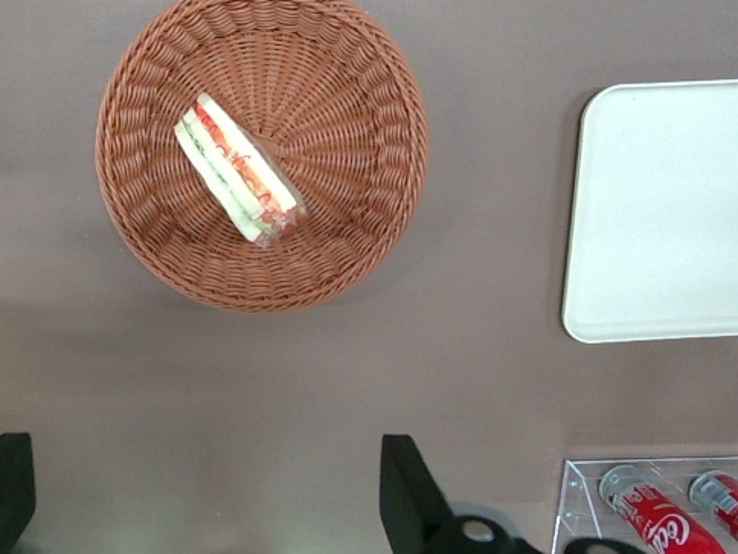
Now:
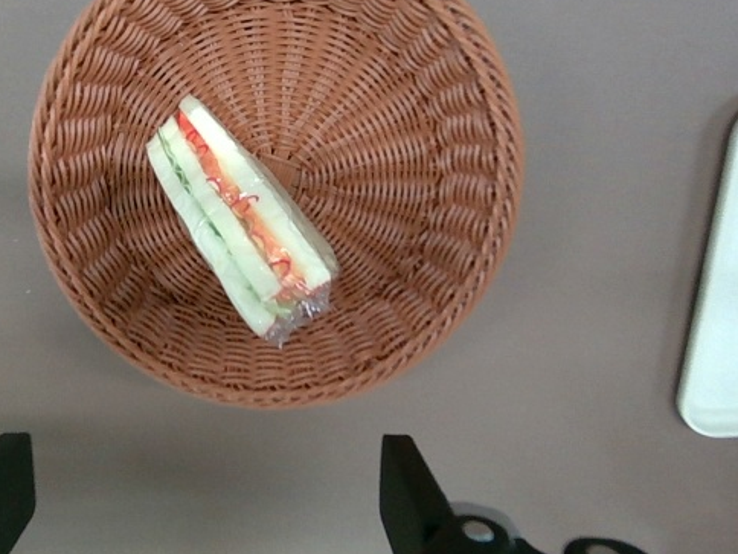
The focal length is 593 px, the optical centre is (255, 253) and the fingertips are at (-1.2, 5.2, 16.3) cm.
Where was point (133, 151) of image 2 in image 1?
[164, 132]
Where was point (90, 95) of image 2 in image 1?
[137, 93]
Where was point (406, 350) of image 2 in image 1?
[355, 269]
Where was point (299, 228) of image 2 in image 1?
[278, 176]
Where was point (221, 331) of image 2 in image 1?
[225, 262]
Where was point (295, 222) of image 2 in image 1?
[275, 172]
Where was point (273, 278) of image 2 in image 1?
[259, 205]
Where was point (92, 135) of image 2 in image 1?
[136, 120]
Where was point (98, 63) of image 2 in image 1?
[143, 71]
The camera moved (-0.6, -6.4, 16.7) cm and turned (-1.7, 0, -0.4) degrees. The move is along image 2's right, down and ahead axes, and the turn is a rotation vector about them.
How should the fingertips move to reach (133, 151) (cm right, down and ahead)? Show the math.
Same point in image 1: (164, 132)
Lens distortion: small
Without the rotation = (164, 132) rotated by (1.7, 0, 0.4) degrees = (164, 113)
Parallax in y = 113 - 151 = -38 px
Pixels from centre = 113 - 253 = -140 px
Depth = (focal length * move down - pixels from centre * move ahead) / parallax = (593 * (-6.4) - (-140) * 16.7) / (-38) = (-3795.2 - (-2338)) / (-38) = -1457.2 / (-38) = 38.3 cm
Right of the camera = (x - centre x) * depth / focal length = (133 - 255) * 38.3 / 593 = -7.9 cm
Down from the camera = (y - centre y) * depth / focal length = (151 - 253) * 38.3 / 593 = -6.6 cm
From the fingertips = (right, down, depth) - fingertips = (-7.9, -6.6, 38.3) - (-1.2, 5.2, 16.3) = (-6.7, -11.8, 22.0) cm
Between the fingers? no
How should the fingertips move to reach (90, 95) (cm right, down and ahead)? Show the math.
Same point in image 1: (137, 93)
Lens distortion: small
Without the rotation = (137, 93) rotated by (1.7, 0, 0.4) degrees = (137, 73)
Parallax in x = 137 - 90 = 47 px
Pixels from centre = 137 - 255 = -118 px
Depth = (focal length * move right - pixels from centre * move ahead) / parallax = (593 * (-0.6) - (-118) * 16.7) / 47 = (-355.8 - (-1970.6)) / 47 = 1614.8 / 47 = 34.4 cm
Right of the camera = (x - centre x) * depth / focal length = (90 - 255) * 34.4 / 593 = -9.6 cm
Down from the camera = (y - centre y) * depth / focal length = (95 - 253) * 34.4 / 593 = -9.2 cm
From the fingertips = (right, down, depth) - fingertips = (-9.6, -9.2, 34.4) - (-1.2, 5.2, 16.3) = (-8.4, -14.4, 18.1) cm
Between the fingers? no
